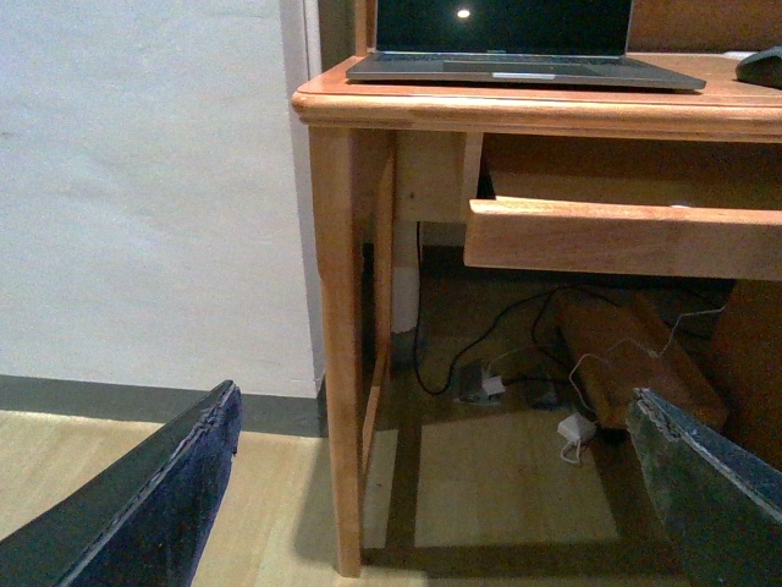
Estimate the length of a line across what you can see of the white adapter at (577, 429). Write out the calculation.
Real span ≈ 5.8 cm
Edges: (567, 419), (588, 440)
Span in pixels = √((588 − 567)² + (440 − 419)²) = 30 px
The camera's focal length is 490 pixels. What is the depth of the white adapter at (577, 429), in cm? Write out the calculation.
Depth = focal length × real span ÷ span in pixels = 490 × 5.8 ÷ 30 = 94.7 cm
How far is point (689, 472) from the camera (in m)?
0.08
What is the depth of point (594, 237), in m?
0.33
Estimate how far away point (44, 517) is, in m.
0.06
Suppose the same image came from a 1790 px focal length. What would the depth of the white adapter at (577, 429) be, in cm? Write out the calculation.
Depth = focal length × real span ÷ span in pixels = 1790 × 5.8 ÷ 30 = 346.1 cm
